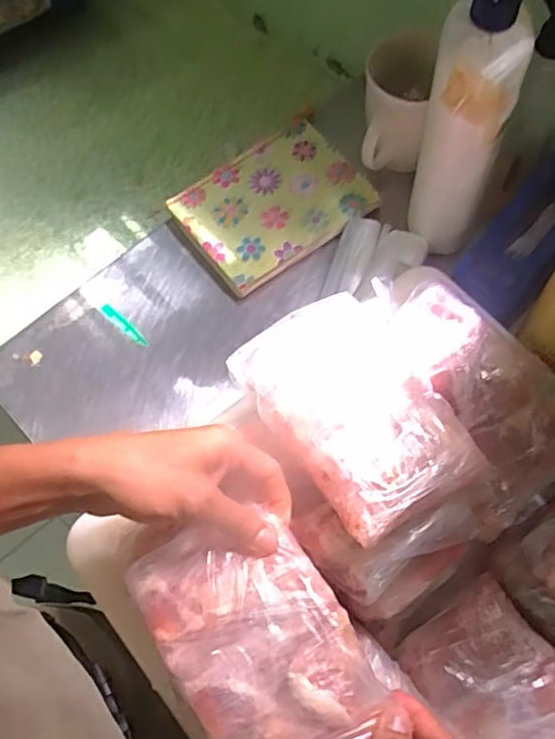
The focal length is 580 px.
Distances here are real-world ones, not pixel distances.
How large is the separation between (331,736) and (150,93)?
0.820 m

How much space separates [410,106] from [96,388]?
437 mm

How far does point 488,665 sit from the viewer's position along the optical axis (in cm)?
42.8

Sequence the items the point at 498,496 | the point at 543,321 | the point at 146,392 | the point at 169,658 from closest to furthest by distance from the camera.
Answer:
the point at 169,658 → the point at 498,496 → the point at 543,321 → the point at 146,392

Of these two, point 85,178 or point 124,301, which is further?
point 85,178

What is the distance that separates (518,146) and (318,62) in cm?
37.3

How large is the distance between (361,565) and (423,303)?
8.79 inches

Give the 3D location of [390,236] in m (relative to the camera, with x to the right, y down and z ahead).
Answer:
(0.124, -0.143, 0.642)

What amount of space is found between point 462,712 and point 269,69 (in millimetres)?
826

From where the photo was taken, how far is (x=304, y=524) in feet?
1.378

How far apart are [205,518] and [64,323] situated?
36.9 cm

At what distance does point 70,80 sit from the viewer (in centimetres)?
87.0

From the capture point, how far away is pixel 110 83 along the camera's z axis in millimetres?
865

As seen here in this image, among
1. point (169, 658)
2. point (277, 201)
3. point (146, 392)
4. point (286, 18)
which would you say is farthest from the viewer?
point (286, 18)

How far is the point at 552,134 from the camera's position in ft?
1.970

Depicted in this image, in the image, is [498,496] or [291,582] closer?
[291,582]

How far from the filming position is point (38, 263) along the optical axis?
74.0 centimetres

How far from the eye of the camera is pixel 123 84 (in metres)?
0.863

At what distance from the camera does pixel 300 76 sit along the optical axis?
84.0 centimetres

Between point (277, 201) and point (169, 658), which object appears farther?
point (277, 201)

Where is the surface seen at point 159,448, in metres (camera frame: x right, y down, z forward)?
(-0.074, 0.051, 0.370)

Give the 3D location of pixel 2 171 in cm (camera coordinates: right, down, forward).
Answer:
(-36.0, -25.8, 81.5)

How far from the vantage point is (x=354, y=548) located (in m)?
0.404
